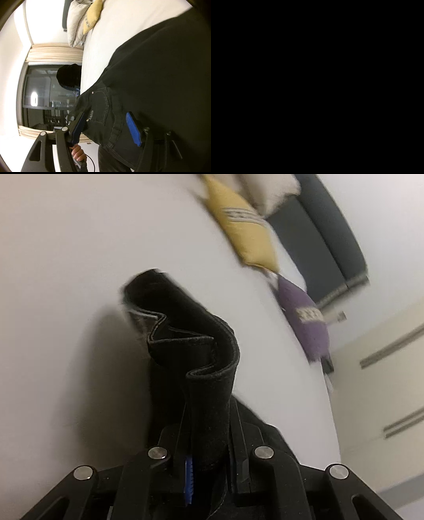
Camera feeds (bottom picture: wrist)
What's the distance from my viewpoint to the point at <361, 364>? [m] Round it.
Somewhere near 2.10 meters.

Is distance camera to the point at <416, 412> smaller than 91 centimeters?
No

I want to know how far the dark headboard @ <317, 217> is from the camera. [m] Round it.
About 1.70 meters from the camera.

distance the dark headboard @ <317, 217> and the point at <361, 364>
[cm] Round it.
Roughly 142 centimeters in a straight line.

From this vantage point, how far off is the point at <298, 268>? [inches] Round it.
Roughly 76 inches from the viewpoint.

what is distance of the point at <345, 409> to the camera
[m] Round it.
The camera is 1.86 meters from the point at <345, 409>.

